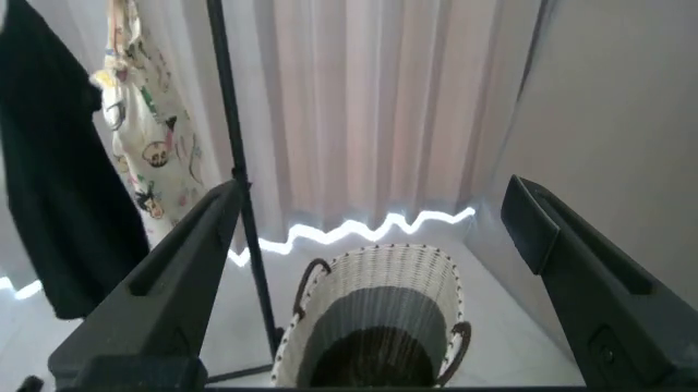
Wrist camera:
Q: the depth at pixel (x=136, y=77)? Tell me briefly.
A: 49.7 centimeters from the camera.
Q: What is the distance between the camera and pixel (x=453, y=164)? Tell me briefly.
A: That's 148.6 centimeters.
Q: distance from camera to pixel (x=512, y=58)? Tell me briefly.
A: Approximately 119.5 centimeters.
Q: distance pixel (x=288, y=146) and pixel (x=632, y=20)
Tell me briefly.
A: Somewhere around 109.4 centimeters.
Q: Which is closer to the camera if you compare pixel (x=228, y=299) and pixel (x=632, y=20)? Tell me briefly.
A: Pixel (x=632, y=20), I think.
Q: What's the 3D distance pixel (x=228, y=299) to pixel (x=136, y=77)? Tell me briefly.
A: 95.6 centimeters
